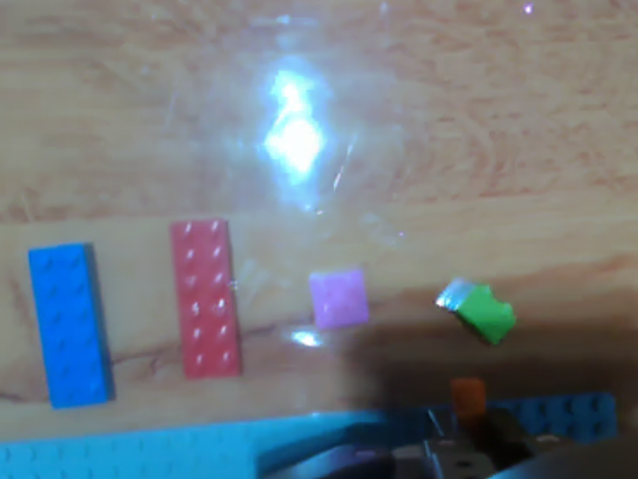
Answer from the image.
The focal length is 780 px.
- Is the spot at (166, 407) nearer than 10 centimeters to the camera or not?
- No
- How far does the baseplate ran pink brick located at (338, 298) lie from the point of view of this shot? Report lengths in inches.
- 9.2 inches
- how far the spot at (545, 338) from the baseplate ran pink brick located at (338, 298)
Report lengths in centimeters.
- 6.7 centimeters
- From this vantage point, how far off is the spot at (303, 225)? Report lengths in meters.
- 0.241 meters
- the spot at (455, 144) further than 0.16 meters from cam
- Yes
